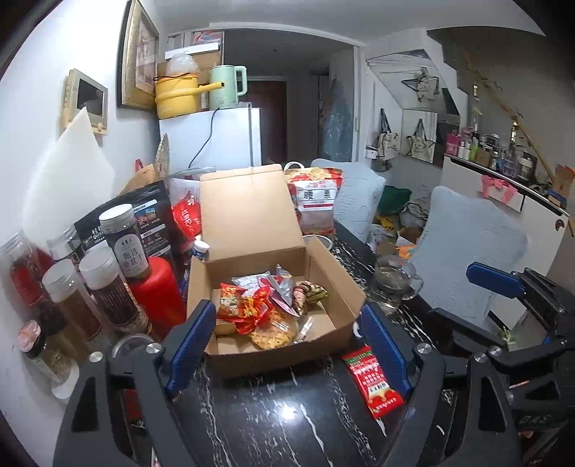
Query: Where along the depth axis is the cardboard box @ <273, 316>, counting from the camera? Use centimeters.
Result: Roughly 39.2 centimeters from the viewpoint.
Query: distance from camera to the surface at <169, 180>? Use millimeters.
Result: The surface at <169, 180> sits about 611 millimeters away.
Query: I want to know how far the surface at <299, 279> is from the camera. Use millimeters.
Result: About 541 millimeters from the camera.
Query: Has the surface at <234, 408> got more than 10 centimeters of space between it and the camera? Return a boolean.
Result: true
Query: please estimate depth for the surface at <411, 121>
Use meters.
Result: It's roughly 1.915 meters from the lens.
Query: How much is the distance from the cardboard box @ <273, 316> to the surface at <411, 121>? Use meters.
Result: Roughly 2.569 meters.
